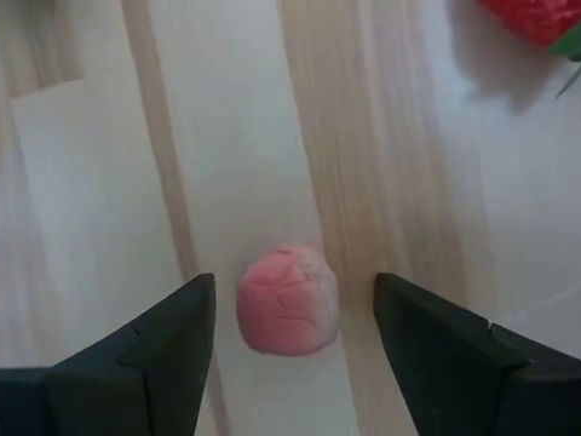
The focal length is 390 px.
i need the depth for the spot at <473, 412> Around 0.067 m
If I'm looking through this camera, how far away is the strawberry near <542, 22>? Around 0.086 m
How far into the scene is the small pink berry near <287, 300>, counting from the camera? Around 0.097 m
